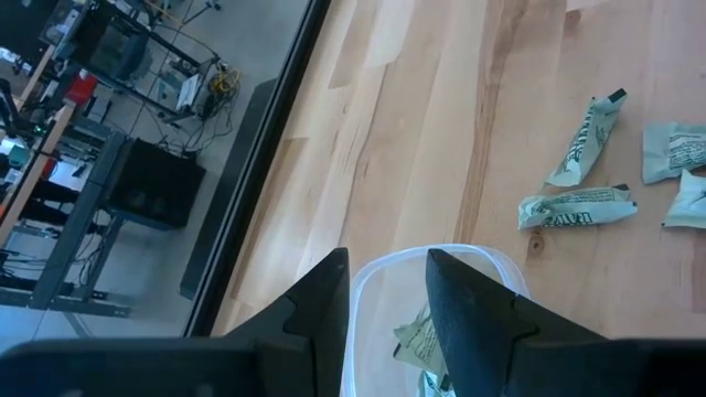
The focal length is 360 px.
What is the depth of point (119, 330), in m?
2.553
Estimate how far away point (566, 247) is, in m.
0.179
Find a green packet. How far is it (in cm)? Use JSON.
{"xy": [591, 136], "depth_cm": 17.8}
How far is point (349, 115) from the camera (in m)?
0.332
